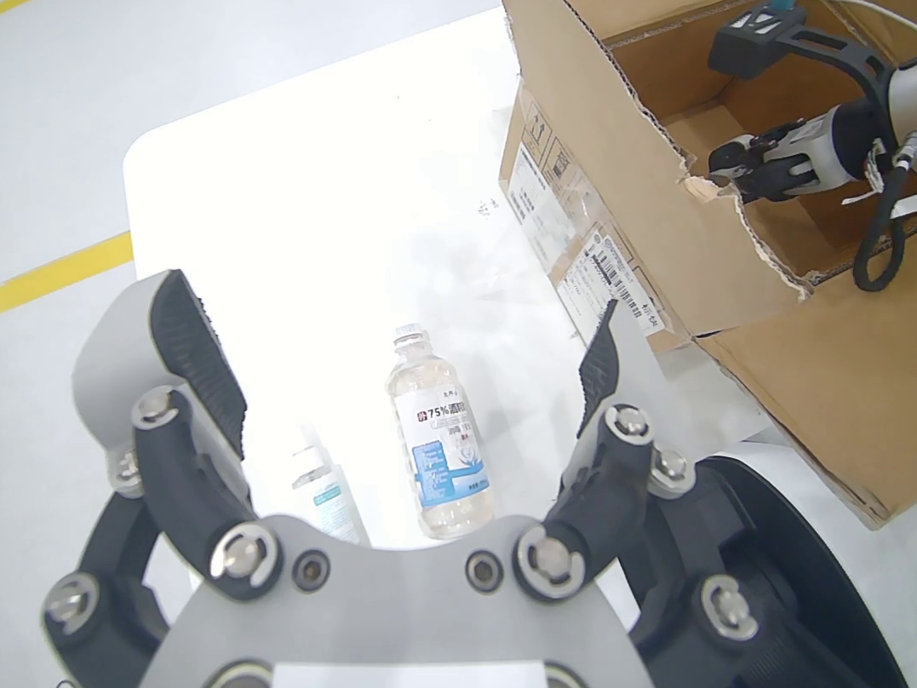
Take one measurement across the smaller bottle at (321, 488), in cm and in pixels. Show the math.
Actual size ≈ 4.5 cm
Endpoints: (296, 498), (345, 479)
Size in the image = √((345 - 296)² + (498 - 479)²) = 53 px
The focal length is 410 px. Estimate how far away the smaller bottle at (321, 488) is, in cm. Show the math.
Depth = focal length · actual size / size in the image = 410 · 4.5 / 53 = 34.8 cm
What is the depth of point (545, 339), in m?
0.41
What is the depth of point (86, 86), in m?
0.87
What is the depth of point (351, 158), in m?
0.50
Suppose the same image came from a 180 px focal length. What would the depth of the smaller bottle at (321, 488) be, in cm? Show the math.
Depth = focal length · actual size / size in the image = 180 · 4.5 / 53 = 15.3 cm
